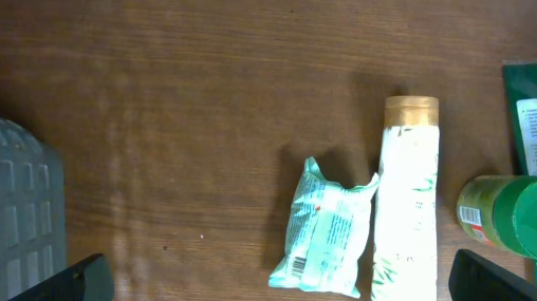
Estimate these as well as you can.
the packet @ (328, 227) distance (gripper tips)	22.2 centimeters.
